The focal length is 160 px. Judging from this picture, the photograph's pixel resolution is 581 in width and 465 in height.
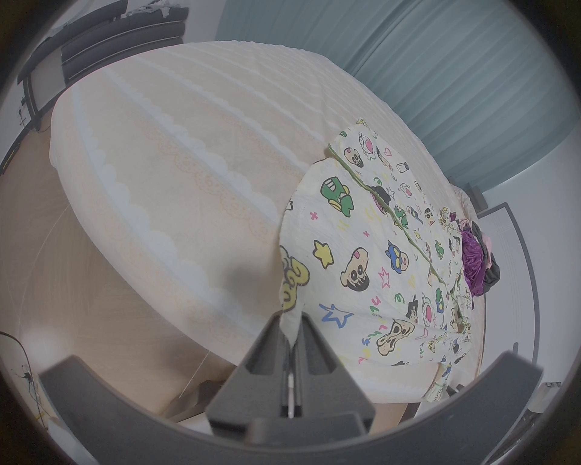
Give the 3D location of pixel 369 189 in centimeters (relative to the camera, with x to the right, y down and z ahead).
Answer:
(10.7, -5.9, 19.4)

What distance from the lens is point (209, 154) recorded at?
0.408 feet

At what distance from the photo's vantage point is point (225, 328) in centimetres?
9.5

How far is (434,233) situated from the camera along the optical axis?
0.28 meters

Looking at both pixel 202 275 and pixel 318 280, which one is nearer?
pixel 202 275

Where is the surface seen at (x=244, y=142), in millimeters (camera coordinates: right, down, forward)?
(-47, -94, 147)

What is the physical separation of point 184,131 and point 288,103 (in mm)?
184

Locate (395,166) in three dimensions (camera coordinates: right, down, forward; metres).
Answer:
(0.233, -0.146, 0.288)

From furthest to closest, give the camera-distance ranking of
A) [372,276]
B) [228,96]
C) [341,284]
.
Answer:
[228,96]
[372,276]
[341,284]

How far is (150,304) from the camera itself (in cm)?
8.1

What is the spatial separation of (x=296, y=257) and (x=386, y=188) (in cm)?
21.6

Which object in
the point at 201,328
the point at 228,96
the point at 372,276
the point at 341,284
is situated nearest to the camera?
the point at 201,328

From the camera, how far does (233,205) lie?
0.12 m

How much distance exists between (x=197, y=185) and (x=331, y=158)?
0.16m

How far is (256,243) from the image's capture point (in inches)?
4.57

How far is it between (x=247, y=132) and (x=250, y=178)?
69mm

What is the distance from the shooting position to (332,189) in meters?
0.16

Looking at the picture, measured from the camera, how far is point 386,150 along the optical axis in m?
0.29

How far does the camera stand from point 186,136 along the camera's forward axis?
120mm

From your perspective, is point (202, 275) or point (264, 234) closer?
point (202, 275)

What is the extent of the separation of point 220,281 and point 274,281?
38 millimetres

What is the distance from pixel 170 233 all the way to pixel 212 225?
0.03 metres
